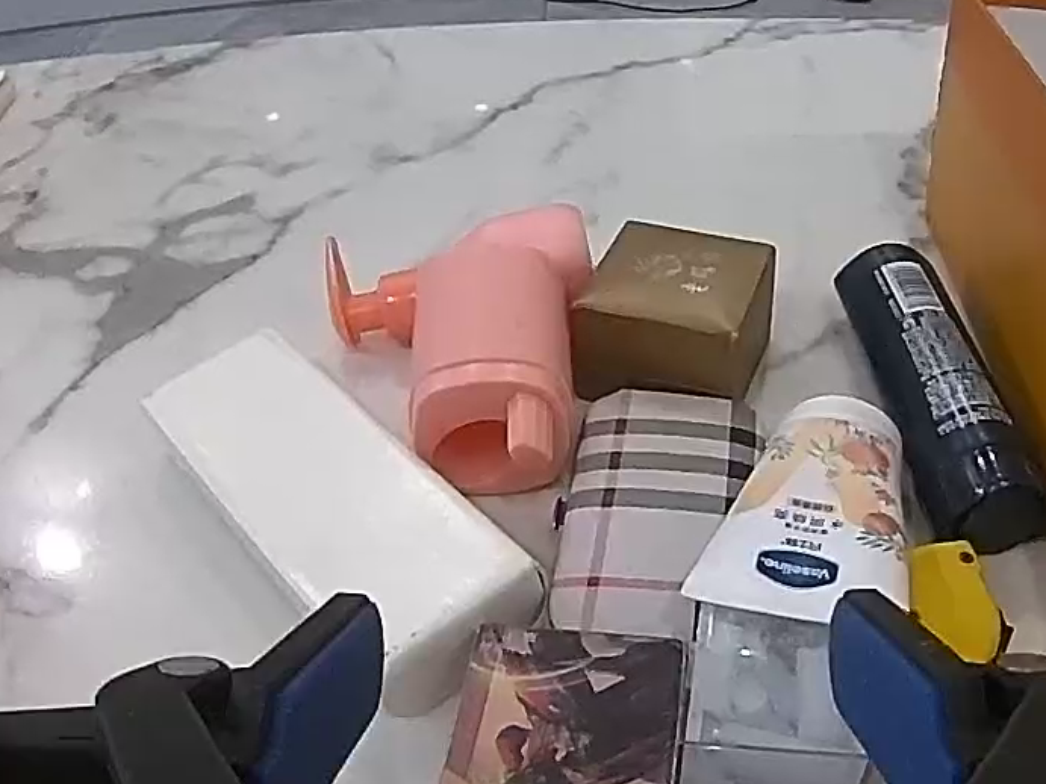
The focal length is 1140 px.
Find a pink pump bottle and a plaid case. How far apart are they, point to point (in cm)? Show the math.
Pink pump bottle: pixel (486, 351), depth: about 35.1 cm
Plaid case: pixel (653, 510), depth: about 33.7 cm
Difference in the image plane: about 7.0 cm
Depth difference = 35.1 - 33.7 = 1.4 cm
Straight-line distance = sqrt(difference in the image plane^2 + depth difference^2) = sqrt(7.0^2 + 1.4^2) = 7.1 cm
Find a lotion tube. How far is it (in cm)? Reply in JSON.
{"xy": [812, 503], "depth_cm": 31.1}
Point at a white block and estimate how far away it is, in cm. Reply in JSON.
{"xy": [335, 503], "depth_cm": 33.1}
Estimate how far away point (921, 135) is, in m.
0.567
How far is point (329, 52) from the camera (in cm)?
66.6
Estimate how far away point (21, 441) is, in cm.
39.8
